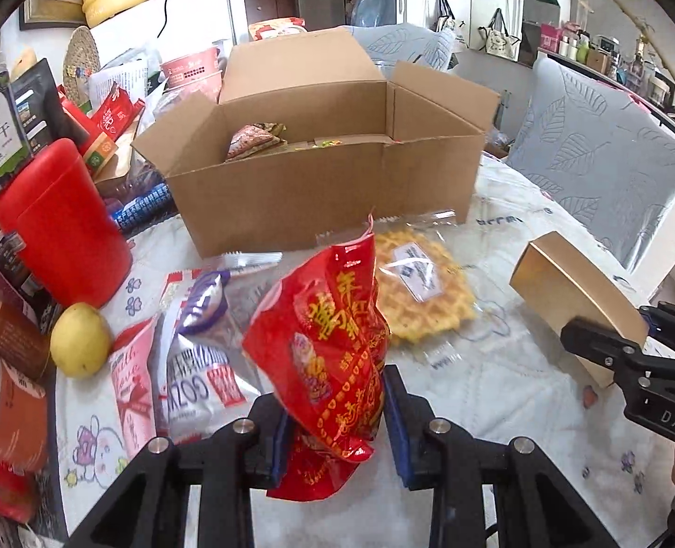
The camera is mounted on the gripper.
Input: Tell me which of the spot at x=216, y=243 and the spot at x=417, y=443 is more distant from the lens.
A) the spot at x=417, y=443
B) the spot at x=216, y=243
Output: B
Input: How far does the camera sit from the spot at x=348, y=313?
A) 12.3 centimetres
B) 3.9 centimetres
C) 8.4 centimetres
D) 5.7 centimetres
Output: C
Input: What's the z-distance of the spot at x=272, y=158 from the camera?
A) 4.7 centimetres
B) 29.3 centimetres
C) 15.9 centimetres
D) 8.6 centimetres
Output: C
